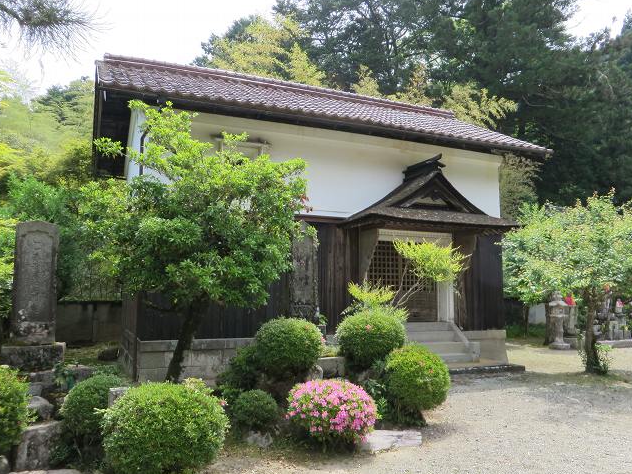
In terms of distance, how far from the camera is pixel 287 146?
11.3 m

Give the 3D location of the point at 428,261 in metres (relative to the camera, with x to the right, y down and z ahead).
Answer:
(2.60, 0.57, 11.11)

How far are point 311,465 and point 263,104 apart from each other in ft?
23.7

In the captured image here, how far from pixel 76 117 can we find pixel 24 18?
17.3 metres

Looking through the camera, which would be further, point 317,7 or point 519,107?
point 317,7

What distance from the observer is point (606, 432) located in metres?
6.99

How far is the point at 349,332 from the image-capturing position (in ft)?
26.1

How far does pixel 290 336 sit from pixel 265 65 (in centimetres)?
2007

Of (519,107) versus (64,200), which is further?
(519,107)

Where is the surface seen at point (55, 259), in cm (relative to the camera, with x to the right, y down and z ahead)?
(-421, 36, 779)

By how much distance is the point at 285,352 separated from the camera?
6918 mm

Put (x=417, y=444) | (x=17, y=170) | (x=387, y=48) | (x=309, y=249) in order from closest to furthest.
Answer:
1. (x=417, y=444)
2. (x=309, y=249)
3. (x=17, y=170)
4. (x=387, y=48)

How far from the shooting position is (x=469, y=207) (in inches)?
493

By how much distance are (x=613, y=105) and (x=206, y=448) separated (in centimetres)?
3098

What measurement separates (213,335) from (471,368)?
606 centimetres

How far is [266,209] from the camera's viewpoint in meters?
6.53

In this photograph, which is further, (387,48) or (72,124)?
(387,48)

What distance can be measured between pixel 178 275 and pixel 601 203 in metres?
12.6

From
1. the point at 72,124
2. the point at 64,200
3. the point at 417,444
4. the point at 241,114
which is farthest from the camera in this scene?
the point at 72,124

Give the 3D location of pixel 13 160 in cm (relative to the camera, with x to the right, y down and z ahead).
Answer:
(-522, -132, 833)

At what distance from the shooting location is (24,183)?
43.5 feet

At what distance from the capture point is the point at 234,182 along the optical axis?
6.35m

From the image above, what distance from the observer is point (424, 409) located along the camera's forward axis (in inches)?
287
